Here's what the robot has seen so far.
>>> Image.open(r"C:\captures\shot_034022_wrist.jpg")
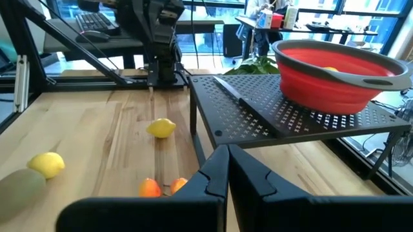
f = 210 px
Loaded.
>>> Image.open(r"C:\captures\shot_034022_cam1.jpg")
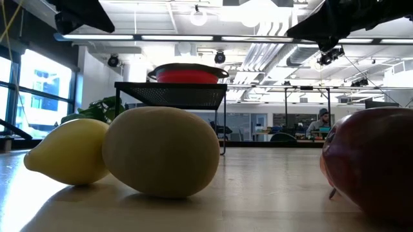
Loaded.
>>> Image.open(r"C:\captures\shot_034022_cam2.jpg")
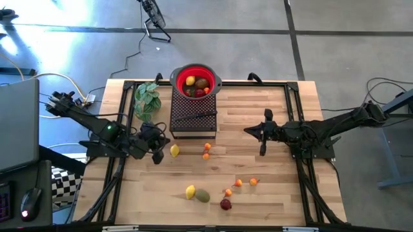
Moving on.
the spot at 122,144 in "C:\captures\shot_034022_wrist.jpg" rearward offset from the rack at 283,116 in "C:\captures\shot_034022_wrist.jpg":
126 millimeters.
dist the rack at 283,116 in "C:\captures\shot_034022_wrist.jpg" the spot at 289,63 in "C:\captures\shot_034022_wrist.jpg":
77 millimeters.
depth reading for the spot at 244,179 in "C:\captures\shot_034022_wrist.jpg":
72 millimeters.
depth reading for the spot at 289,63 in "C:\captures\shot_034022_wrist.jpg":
306 millimeters.
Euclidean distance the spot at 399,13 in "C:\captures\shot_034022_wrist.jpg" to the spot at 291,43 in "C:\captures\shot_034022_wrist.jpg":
5292 millimeters.
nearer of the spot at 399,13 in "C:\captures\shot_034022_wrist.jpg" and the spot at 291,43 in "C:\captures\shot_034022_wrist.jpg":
The spot at 291,43 in "C:\captures\shot_034022_wrist.jpg".
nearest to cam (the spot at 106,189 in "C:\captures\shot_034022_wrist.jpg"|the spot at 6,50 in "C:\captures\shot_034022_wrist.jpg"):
The spot at 106,189 in "C:\captures\shot_034022_wrist.jpg".
